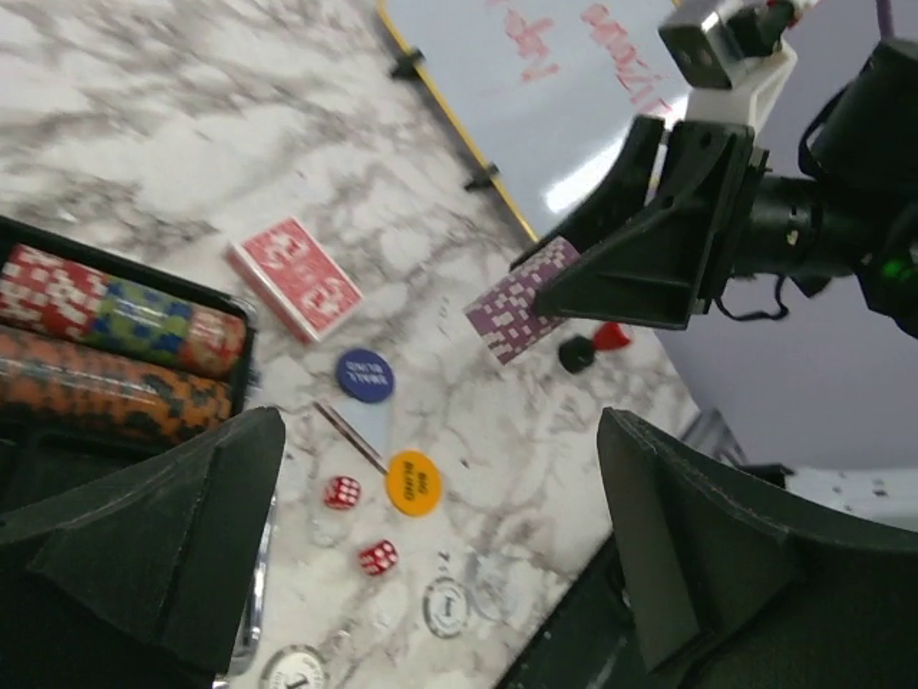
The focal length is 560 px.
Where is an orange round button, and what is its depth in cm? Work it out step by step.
Pixel: (412, 480)
Edges: (413, 451), (413, 516)
Size in pixels = 516 - 451 = 65 px
Actual size ≈ 4.8 cm
Depth = focal length * actual size / size in pixels = 560 * 4.8 / 65 = 41.4 cm
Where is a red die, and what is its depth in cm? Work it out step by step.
Pixel: (377, 559)
Edges: (362, 568), (394, 549)
Size in pixels = sqrt((394 - 362)^2 + (568 - 549)^2) = 37 px
Actual size ≈ 2.4 cm
Depth = focal length * actual size / size in pixels = 560 * 2.4 / 37 = 36.3 cm
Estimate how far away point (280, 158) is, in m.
0.465
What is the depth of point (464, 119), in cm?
63.0
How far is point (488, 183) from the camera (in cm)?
64.2
